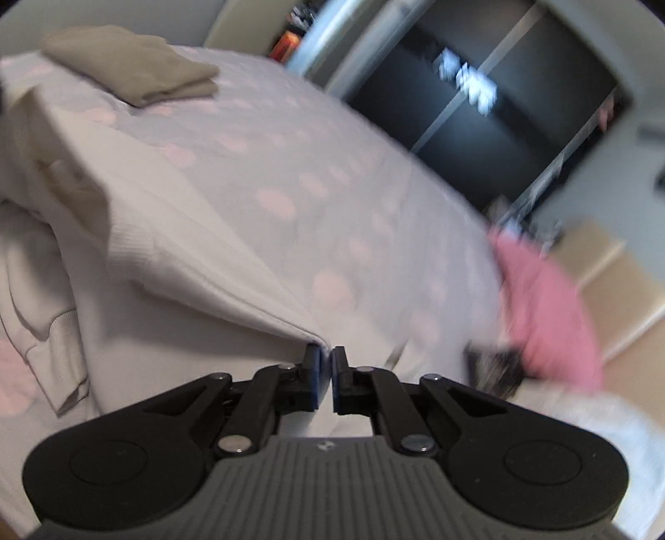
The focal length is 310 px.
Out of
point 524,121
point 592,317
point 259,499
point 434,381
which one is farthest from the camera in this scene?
point 524,121

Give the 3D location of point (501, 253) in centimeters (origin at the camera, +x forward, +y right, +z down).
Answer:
(117.9, 74.1, -10.3)

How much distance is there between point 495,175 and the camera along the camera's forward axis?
2.245m

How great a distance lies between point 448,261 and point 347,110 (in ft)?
3.529

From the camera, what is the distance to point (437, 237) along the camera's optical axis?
96.3 centimetres

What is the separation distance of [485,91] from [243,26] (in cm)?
200.1

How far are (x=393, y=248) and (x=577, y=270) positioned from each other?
4.352ft

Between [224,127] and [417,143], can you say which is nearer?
[224,127]

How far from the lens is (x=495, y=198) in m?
2.322

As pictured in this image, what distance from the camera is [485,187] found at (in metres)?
2.320

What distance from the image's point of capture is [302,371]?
0.103 metres

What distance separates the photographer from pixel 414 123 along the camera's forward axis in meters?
2.327

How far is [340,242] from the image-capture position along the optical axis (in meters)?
0.578

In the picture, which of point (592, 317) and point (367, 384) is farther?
point (592, 317)

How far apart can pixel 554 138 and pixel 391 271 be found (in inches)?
95.24

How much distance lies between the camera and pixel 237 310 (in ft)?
0.419

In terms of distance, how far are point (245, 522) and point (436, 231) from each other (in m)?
1.050

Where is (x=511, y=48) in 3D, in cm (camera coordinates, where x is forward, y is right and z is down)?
(165.1, 147.9, -185.5)

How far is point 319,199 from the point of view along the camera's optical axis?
0.633 m

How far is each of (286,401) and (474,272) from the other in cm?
104.9

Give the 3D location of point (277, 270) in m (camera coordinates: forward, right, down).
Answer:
(0.428, -0.070, -0.010)

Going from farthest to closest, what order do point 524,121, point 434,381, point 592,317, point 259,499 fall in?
point 524,121
point 592,317
point 434,381
point 259,499

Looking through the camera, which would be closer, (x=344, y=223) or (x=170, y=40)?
(x=344, y=223)
